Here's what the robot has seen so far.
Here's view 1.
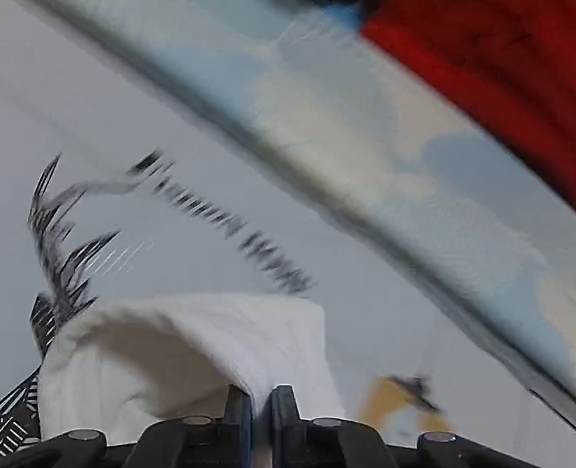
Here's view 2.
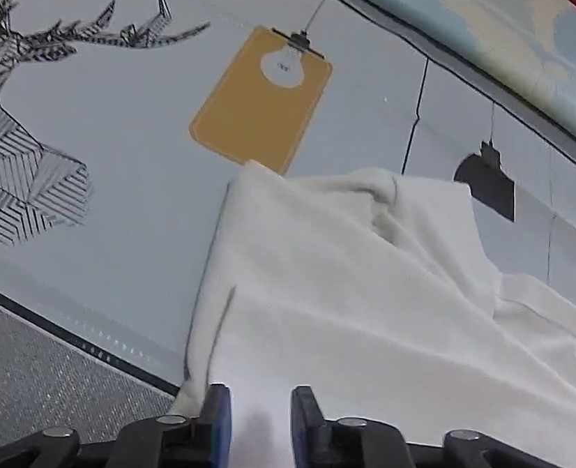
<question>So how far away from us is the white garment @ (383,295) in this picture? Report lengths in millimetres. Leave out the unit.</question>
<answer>268</answer>
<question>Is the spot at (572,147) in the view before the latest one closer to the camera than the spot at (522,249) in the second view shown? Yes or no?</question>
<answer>No</answer>
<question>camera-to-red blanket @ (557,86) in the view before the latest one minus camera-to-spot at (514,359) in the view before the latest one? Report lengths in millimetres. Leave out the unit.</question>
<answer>161</answer>
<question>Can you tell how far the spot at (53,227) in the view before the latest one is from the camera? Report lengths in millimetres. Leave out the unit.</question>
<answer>240</answer>
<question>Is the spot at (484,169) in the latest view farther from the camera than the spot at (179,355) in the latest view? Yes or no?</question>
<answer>Yes</answer>
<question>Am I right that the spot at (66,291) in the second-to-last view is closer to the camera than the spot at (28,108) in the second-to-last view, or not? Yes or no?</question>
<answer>Yes</answer>
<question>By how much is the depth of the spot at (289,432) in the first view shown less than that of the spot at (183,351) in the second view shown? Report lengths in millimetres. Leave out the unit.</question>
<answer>123</answer>
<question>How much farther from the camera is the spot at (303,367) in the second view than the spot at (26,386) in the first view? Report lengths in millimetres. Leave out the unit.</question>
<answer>48</answer>
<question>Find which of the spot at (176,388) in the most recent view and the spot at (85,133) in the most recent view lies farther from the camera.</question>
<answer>spot at (85,133) in the most recent view</answer>
